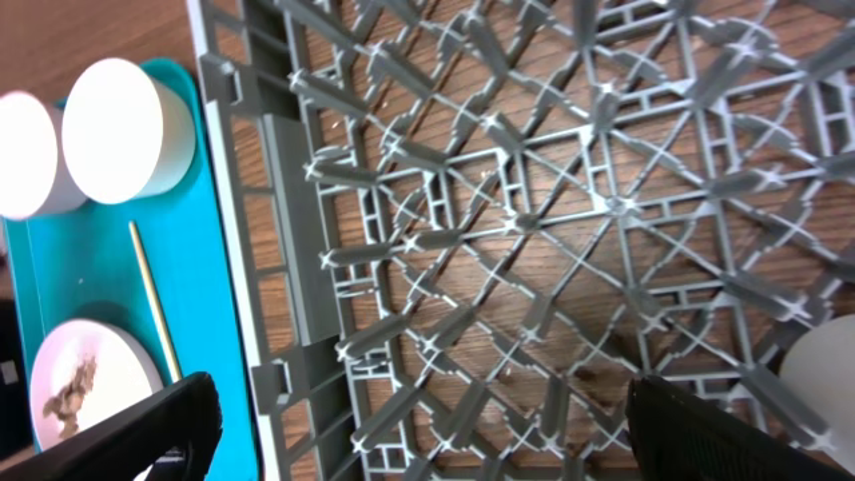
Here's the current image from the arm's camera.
Q1. Wrist camera view: which way, up or down, to aim the gripper at the grey rack at (271, 88)? Reply in plain English.
A1. That's a move up.

Q2. Which way is the grey rack at (271, 88) from the gripper, left or right? Reply in plain English.
A2. For the grey rack at (271, 88), it's left.

Q3. In the approach direction, what's the distance between the fingertips and the grey rack at (271, 88)? (in centimetres) No need to be exact. Reply in plain English.
A3. About 26 centimeters along the axis.

